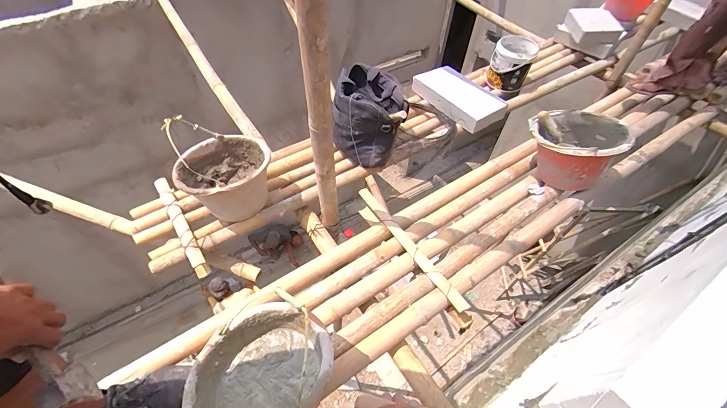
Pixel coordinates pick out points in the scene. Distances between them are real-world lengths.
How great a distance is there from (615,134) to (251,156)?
1280mm

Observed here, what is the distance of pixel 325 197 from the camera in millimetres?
1041

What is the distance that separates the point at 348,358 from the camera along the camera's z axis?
33.80 inches

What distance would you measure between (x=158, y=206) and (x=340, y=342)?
2.577 feet

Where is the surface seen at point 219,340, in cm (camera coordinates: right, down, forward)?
(-31.3, 29.8, 71.1)

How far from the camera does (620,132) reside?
3.742 feet

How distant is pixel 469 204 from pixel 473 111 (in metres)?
0.601

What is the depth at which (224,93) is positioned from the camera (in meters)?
1.625

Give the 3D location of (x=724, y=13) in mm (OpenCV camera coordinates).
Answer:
(1510, -798, 1366)

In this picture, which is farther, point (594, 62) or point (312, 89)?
point (594, 62)

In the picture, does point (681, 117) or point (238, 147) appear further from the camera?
point (681, 117)

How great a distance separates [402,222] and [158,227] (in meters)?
0.820

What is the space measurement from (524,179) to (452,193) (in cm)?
31.8

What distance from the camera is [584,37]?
187.6 cm

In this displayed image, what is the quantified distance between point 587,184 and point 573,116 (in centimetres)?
27.0

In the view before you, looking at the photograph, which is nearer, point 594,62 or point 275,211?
point 275,211

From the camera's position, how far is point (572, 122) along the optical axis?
1.239 metres

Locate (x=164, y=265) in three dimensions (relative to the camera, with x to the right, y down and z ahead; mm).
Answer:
(-619, 190, 1014)

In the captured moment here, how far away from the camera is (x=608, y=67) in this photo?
1.915m

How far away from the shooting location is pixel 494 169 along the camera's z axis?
1.285 metres

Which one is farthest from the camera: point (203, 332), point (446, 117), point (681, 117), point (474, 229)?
point (681, 117)

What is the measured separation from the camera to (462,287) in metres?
0.972

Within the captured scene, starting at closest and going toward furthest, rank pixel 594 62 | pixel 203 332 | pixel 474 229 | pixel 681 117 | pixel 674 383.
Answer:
1. pixel 674 383
2. pixel 203 332
3. pixel 474 229
4. pixel 681 117
5. pixel 594 62
